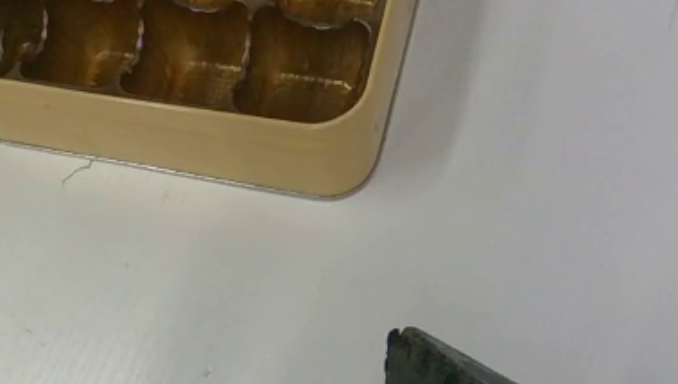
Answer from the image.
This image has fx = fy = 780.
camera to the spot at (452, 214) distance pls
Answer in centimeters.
30.5

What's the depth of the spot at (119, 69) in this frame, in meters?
0.320

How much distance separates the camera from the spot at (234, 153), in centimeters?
28.6

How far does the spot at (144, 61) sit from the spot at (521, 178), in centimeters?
15.0

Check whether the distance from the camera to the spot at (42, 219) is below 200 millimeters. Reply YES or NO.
NO

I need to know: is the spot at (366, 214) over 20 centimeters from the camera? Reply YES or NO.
YES

